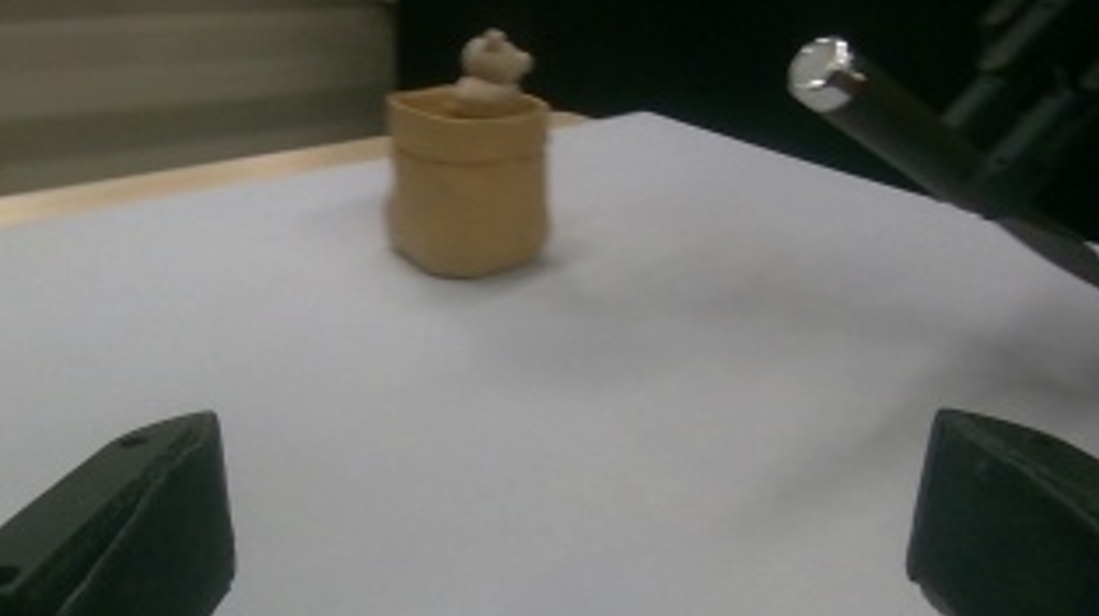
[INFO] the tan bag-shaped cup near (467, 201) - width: 7.3 cm
